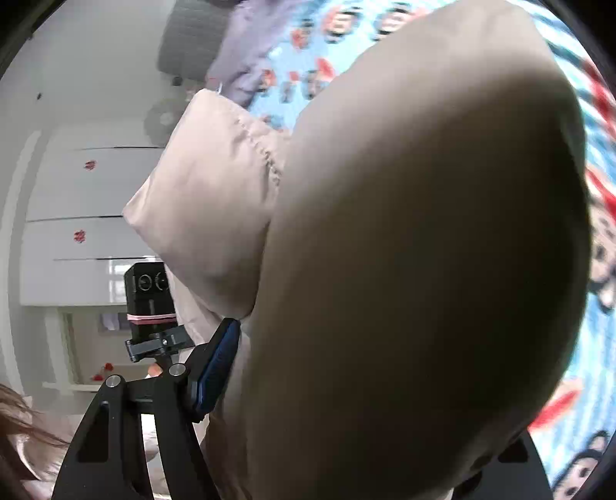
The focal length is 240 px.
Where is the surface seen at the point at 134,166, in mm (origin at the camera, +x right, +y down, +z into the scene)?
(-1479, -842, 1574)

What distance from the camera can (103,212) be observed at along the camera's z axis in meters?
1.405

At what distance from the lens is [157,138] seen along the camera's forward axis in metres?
1.670

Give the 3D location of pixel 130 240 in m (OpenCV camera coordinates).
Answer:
(-1.375, -0.181, 1.519)

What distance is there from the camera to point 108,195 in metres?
1.435

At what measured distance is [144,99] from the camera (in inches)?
54.89

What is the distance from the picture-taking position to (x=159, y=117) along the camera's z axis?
157.3 cm

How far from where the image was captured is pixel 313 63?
239mm

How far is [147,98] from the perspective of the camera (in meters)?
1.403

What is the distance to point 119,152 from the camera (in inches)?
58.64

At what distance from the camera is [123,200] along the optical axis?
4.943 ft
